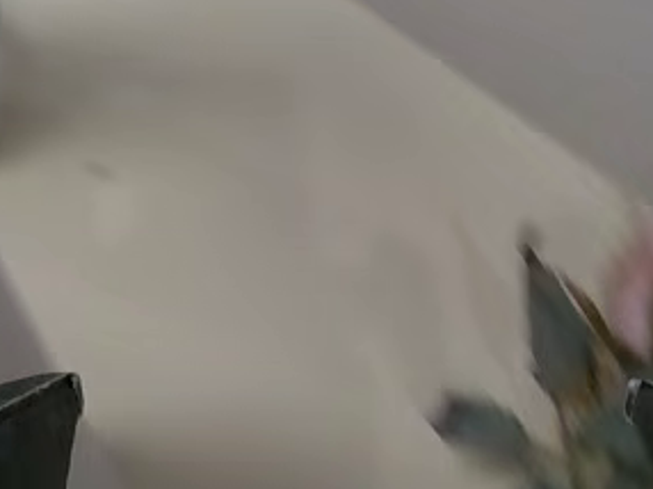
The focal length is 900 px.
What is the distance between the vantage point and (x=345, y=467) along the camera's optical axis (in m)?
0.254

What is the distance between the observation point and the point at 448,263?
30.7 cm

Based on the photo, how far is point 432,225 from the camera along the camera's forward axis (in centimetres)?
31.8

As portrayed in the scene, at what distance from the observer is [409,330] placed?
11.33 inches

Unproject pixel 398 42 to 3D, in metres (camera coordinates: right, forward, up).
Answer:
(0.030, 0.383, 0.083)

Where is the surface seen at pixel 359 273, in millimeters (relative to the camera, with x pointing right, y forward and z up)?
(11, 300, -10)

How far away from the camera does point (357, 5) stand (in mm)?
395

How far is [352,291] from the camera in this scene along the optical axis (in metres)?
0.296

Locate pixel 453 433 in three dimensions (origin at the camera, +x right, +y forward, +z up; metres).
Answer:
(0.037, 0.265, -0.056)

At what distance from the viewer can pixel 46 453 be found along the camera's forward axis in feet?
0.301

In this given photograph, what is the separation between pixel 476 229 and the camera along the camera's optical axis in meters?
0.319

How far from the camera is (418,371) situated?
278 millimetres
